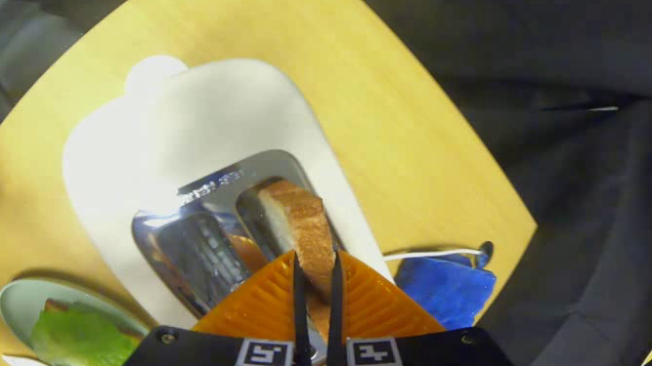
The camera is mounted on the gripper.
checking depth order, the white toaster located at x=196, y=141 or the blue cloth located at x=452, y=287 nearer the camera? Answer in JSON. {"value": "white toaster"}
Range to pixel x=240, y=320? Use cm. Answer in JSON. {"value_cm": 9.3}
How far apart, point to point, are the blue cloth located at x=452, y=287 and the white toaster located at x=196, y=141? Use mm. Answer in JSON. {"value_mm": 369}
